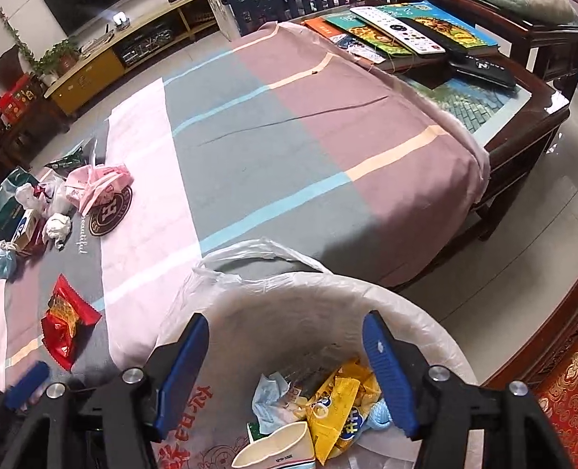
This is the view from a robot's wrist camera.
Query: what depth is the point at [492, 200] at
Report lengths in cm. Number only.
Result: 57.4
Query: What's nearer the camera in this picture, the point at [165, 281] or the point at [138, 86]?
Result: point at [165, 281]
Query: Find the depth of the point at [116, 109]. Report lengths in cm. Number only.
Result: 49.6
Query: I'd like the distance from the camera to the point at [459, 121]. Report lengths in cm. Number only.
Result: 25.0
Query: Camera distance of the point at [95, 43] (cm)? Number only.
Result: 157.6
